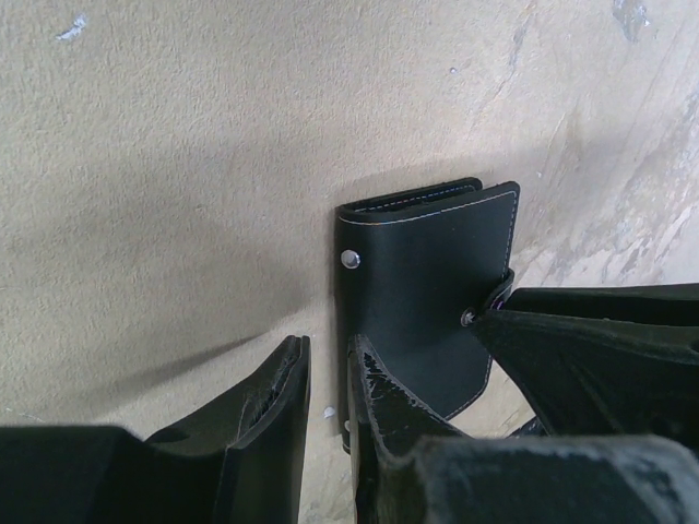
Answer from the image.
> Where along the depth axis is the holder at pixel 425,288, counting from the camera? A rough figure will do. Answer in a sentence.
Along the camera's viewing axis, the holder at pixel 425,288 is 171 millimetres out.
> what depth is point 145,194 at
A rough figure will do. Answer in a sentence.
The picture puts point 145,194 at a depth of 119 millimetres.
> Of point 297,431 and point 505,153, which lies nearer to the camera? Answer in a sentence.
Comparing point 297,431 and point 505,153, the smaller distance from the camera belongs to point 297,431.
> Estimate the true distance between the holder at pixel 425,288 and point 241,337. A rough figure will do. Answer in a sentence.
A string stretched from the holder at pixel 425,288 to point 241,337 would measure 67 millimetres.
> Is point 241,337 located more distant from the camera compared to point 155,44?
Yes.
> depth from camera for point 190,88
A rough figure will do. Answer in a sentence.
Measured from the camera, point 190,88 is 117 millimetres away.
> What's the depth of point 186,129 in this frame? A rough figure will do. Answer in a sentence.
The distance between the lens and point 186,129 is 120 millimetres.
